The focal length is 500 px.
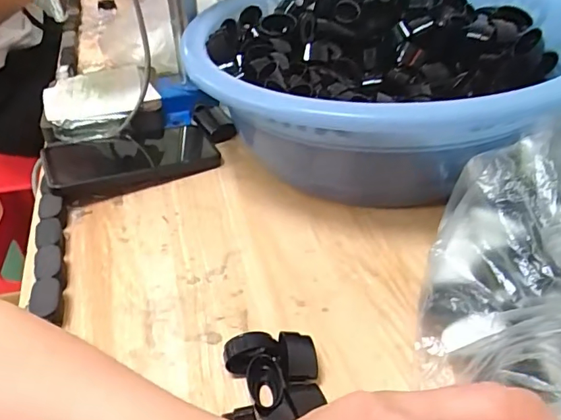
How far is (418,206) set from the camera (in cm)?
43.6

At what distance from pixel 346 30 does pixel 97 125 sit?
28.4 cm

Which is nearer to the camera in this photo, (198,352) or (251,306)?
(198,352)

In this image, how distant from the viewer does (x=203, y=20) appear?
1.722 feet

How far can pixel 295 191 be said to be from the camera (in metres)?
0.447

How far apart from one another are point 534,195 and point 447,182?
0.289 ft

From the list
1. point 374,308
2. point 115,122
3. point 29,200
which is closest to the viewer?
point 374,308

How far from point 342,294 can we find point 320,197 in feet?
0.372

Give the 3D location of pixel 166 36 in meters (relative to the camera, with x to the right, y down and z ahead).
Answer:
(-0.150, -0.226, 0.660)

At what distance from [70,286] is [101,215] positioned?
88mm

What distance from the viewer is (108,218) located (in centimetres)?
42.7

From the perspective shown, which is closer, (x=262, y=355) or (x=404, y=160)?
(x=262, y=355)

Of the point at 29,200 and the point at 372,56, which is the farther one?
the point at 29,200

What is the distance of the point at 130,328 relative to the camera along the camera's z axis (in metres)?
0.331

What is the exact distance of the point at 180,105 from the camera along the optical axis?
56.1 cm

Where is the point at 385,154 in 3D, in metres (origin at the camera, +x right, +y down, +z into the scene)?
(0.075, -0.040, 0.378)

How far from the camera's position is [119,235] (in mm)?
406

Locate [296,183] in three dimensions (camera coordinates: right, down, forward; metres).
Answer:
(0.013, -0.022, 0.442)

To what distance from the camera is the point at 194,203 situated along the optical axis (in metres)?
0.442

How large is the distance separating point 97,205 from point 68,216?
0.028 m

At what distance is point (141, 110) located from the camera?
53.4 centimetres

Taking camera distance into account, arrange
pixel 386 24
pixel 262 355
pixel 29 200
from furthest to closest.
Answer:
pixel 29 200 > pixel 386 24 > pixel 262 355

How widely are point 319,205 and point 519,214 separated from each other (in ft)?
0.531
